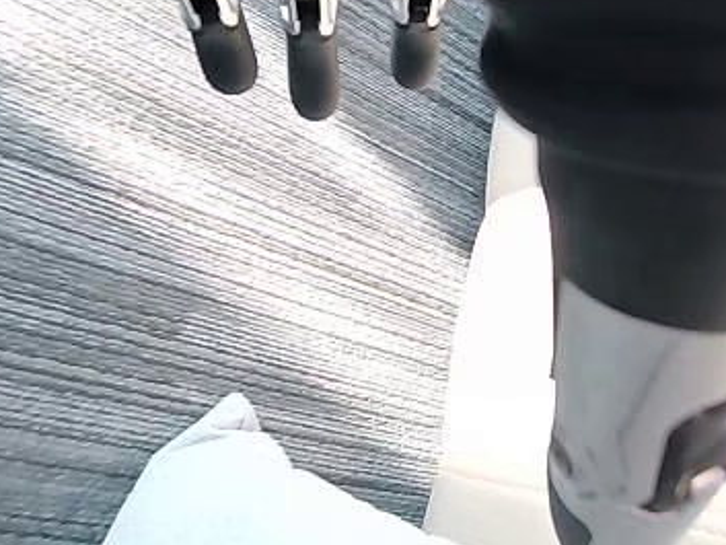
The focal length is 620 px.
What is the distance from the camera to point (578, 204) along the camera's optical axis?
73 mm

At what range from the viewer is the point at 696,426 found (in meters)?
0.09

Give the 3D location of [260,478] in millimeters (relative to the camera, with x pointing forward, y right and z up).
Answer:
(347, -55, -110)

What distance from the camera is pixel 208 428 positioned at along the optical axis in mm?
408

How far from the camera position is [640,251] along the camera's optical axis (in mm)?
73

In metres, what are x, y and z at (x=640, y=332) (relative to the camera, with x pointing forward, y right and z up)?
(0.080, 0.037, -0.008)

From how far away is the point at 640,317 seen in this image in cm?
7.9

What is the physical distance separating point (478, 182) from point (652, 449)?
0.50 m

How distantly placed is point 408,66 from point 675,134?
0.551 ft

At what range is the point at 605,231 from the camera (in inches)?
2.87

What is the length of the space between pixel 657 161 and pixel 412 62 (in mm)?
163

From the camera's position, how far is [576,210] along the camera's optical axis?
0.241 feet

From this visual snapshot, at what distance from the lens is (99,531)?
37.1 cm

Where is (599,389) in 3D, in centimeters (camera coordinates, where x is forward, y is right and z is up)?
(8.9, 3.4, -1.7)

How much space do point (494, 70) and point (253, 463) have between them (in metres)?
0.34

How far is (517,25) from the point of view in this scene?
0.206 ft

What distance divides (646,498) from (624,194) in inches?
2.24

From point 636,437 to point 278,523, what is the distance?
0.743ft
